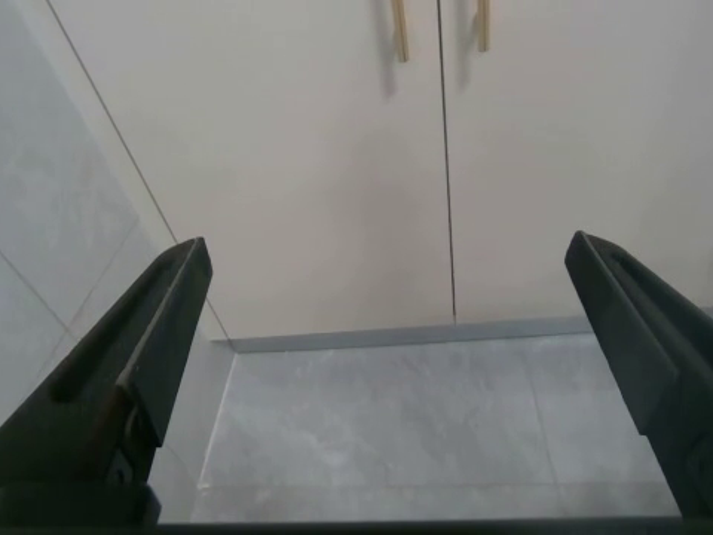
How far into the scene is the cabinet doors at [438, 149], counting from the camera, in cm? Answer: approximately 59.4 cm
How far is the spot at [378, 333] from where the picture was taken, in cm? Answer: approximately 89.8 cm
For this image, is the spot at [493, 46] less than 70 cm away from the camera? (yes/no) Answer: yes
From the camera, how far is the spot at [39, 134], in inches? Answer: approximately 20.2 in
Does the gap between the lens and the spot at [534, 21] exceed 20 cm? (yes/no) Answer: yes
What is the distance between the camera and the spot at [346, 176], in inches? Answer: approximately 24.5 in
